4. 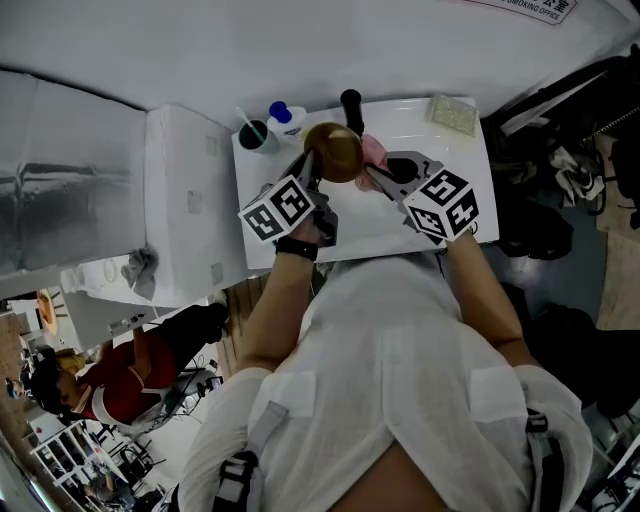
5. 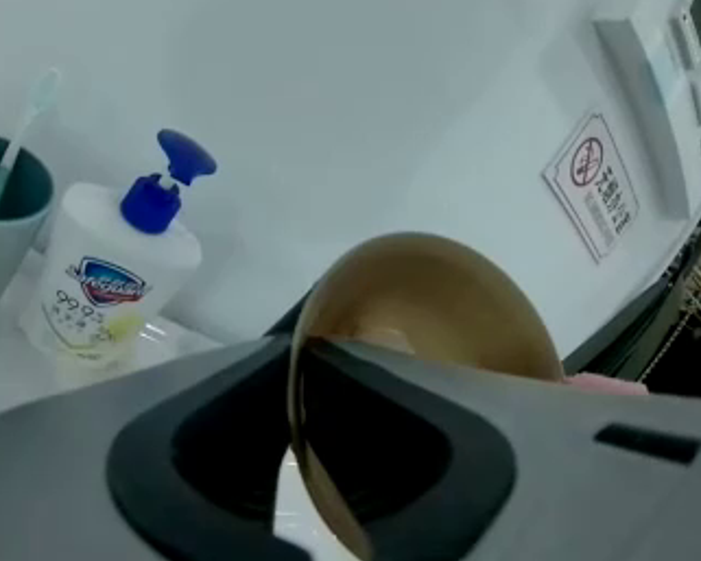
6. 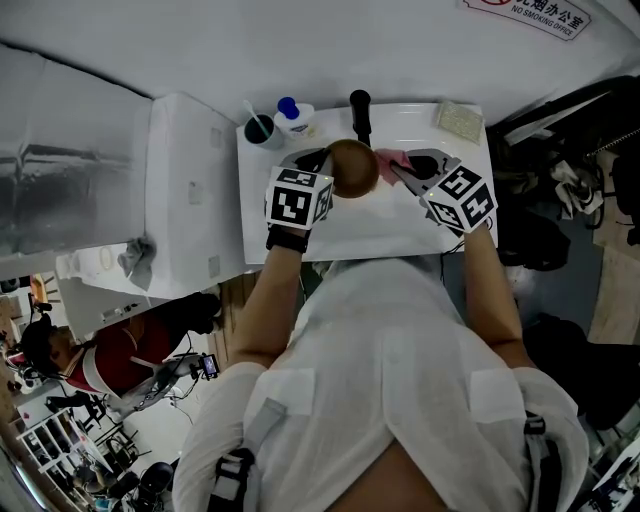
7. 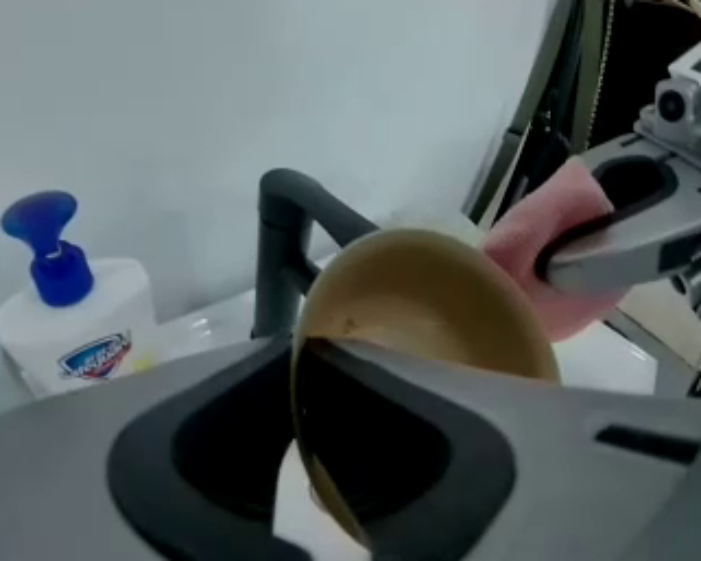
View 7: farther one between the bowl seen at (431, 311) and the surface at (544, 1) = surface at (544, 1)
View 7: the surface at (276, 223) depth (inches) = 8.5
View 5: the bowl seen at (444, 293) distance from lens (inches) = 6.0
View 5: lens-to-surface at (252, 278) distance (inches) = 13.1
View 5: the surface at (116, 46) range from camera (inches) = 6.6
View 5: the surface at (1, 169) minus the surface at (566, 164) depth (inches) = -9.3
